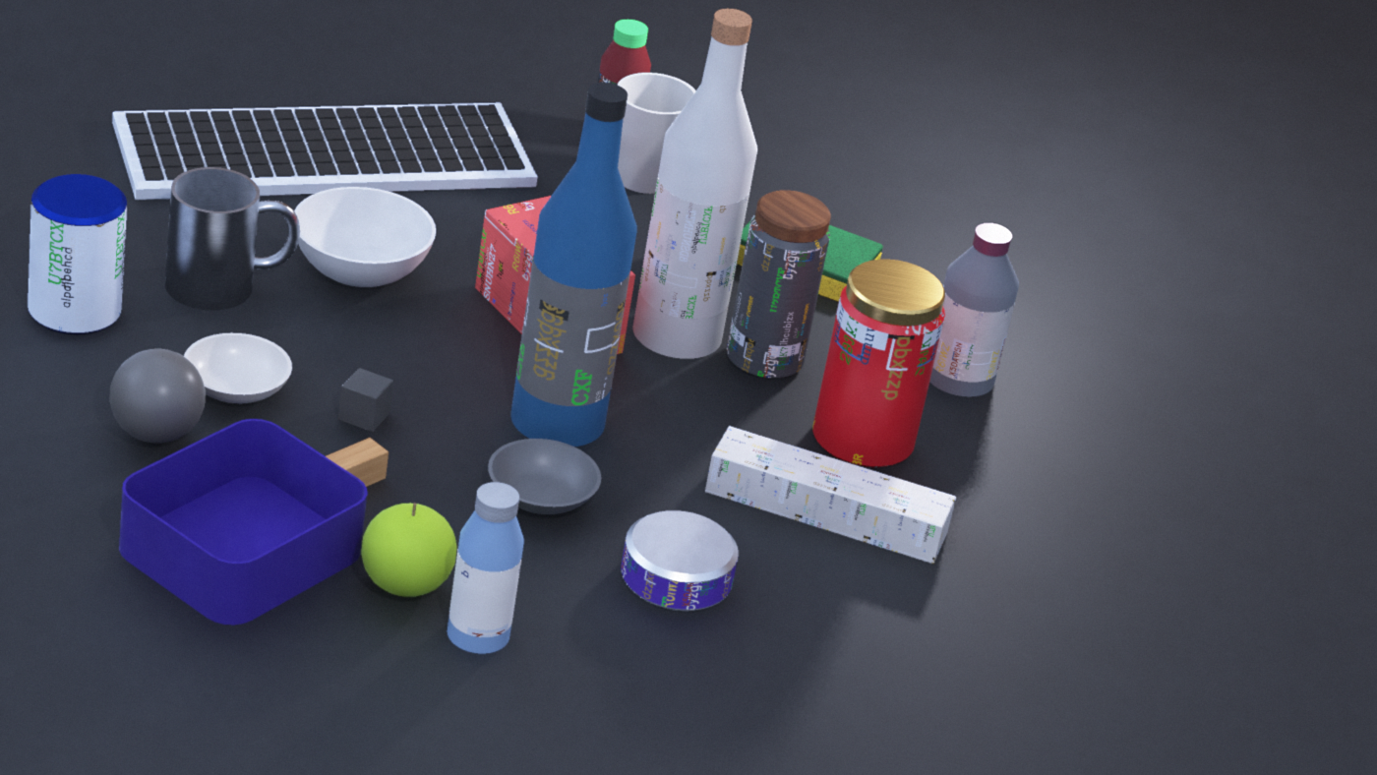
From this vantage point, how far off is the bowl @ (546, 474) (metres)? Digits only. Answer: 2.38
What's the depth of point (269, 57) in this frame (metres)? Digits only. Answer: 2.87
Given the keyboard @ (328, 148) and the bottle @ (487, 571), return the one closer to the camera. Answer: bottle
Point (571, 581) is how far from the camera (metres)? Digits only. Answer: 2.28
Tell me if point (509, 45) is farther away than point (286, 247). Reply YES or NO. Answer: YES
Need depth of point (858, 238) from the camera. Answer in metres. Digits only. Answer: 2.70
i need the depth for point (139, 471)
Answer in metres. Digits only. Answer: 2.22
